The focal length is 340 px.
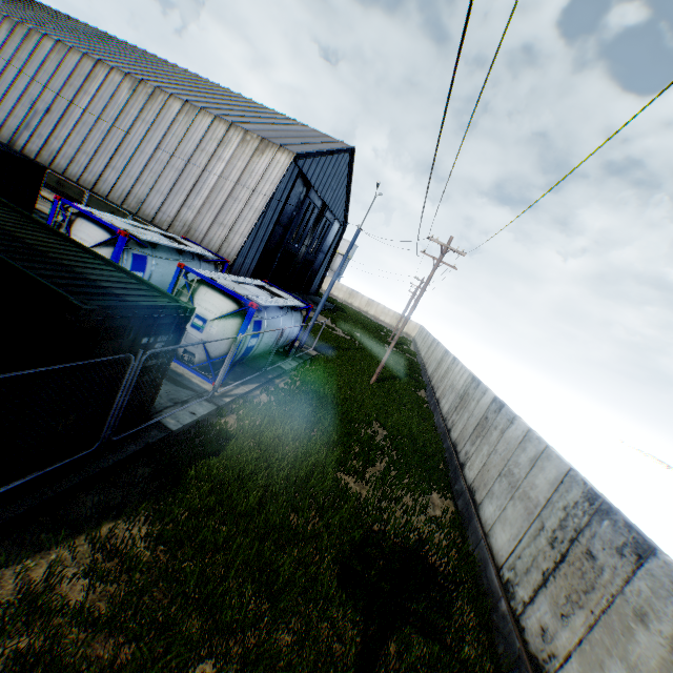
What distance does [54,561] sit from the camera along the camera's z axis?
15.1 ft

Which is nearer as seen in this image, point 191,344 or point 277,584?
point 277,584

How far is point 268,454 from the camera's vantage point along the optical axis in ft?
28.0

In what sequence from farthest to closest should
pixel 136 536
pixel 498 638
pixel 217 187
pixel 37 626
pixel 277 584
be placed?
pixel 217 187
pixel 498 638
pixel 277 584
pixel 136 536
pixel 37 626

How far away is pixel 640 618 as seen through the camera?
455 centimetres

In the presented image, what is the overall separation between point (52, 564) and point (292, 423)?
6923 millimetres

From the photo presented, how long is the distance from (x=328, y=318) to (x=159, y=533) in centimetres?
3406

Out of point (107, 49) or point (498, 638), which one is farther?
point (107, 49)

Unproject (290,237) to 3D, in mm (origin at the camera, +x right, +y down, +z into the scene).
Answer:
(-4367, -9487, 32125)

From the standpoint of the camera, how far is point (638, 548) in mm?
5051

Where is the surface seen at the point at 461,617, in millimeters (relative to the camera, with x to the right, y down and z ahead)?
(2476, 5590, 6688)

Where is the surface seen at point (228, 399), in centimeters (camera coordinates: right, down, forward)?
(-340, 197, 1060)

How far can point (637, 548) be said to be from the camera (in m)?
5.06

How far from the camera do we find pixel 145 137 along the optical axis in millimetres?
26266

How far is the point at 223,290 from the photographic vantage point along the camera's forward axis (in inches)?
427

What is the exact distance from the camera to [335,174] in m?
35.0

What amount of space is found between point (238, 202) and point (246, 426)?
20.5 meters

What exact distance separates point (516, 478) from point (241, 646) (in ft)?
24.5

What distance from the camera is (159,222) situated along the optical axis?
2531cm

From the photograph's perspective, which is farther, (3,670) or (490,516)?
(490,516)

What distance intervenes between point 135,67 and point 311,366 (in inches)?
1281

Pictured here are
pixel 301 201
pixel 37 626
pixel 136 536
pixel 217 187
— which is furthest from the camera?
pixel 301 201

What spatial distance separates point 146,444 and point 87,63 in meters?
35.9
